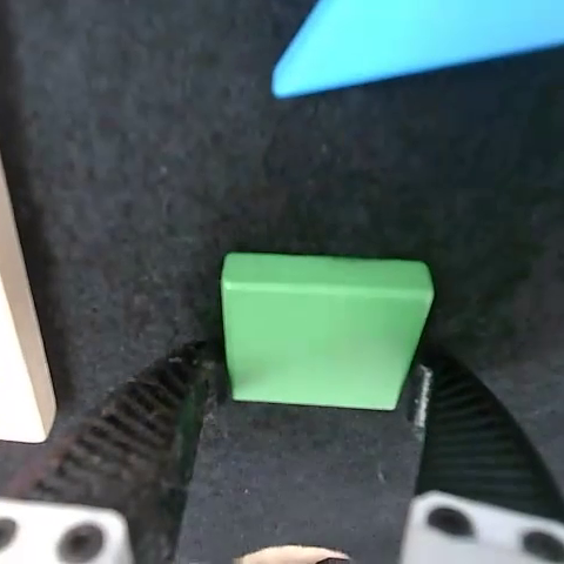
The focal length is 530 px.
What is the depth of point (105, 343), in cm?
12.6
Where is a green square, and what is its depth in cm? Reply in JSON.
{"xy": [327, 330], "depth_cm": 10.9}
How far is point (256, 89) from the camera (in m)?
0.08
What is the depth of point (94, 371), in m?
0.13
